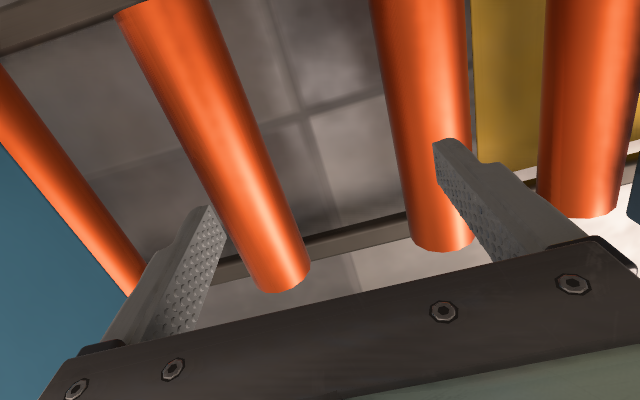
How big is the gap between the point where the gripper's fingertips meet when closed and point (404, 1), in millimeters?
133

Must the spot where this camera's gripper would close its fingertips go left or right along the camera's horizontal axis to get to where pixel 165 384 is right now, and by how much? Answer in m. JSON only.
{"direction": "left", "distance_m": 0.029}

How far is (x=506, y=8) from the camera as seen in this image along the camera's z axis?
298 mm

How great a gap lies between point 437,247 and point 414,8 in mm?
188

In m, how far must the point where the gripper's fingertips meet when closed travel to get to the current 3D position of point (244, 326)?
0.092

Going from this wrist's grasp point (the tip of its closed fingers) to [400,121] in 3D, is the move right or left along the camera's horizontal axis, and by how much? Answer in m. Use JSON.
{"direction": "right", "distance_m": 0.058}

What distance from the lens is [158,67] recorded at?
0.210m

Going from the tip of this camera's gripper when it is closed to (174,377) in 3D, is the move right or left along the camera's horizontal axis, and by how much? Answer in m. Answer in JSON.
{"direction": "left", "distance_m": 0.027}

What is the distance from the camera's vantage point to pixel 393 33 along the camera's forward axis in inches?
8.34

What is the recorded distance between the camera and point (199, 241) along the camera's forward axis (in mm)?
136

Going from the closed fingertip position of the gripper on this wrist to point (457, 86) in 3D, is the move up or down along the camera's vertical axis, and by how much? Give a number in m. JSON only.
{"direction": "up", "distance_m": 0.073}

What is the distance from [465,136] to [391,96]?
0.204 feet

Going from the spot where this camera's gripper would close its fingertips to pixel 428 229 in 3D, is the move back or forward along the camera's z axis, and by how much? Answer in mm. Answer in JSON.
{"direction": "forward", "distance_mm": 135}

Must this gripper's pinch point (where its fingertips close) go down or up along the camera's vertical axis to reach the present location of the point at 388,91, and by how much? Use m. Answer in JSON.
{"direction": "up", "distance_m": 0.075}

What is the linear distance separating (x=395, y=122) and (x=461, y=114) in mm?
46

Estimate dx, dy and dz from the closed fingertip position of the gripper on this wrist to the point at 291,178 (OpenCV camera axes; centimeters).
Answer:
(-3.3, -2.1, 22.8)

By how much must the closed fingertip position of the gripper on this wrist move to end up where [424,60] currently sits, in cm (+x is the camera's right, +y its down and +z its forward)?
(6.6, -8.5, 6.1)

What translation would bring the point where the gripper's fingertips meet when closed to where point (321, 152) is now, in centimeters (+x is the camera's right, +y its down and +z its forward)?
(0.1, -4.8, 21.3)

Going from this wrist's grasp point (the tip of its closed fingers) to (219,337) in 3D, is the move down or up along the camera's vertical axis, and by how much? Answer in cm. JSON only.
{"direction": "down", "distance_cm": 3.0}

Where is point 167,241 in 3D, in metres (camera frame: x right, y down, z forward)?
(-0.190, 0.052, 0.418)
